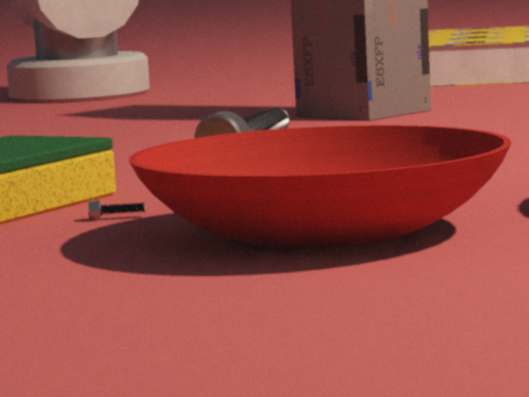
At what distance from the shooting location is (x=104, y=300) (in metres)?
0.61

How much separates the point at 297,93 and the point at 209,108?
12.0 cm

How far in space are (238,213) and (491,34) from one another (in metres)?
0.87

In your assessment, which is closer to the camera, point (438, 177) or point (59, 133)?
point (438, 177)

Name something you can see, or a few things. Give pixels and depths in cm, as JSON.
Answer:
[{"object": "bowl", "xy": [321, 197], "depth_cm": 64.8}]

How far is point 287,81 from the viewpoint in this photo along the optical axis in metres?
1.51

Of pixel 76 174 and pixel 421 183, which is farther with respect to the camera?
pixel 76 174

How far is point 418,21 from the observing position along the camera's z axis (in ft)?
3.89

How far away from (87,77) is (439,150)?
2.239ft

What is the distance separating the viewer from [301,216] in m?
0.66

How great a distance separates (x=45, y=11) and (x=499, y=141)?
2.439 ft

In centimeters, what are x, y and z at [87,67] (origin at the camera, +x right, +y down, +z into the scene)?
(-15.0, -11.1, 140.7)

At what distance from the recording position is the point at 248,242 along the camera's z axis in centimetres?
70.0

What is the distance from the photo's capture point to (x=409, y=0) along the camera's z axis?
46.32 inches

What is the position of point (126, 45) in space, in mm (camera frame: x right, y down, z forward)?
(-183, -204, 2207)

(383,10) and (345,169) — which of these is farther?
(383,10)

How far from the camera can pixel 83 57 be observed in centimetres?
143.1

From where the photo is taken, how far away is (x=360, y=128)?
2.619 feet
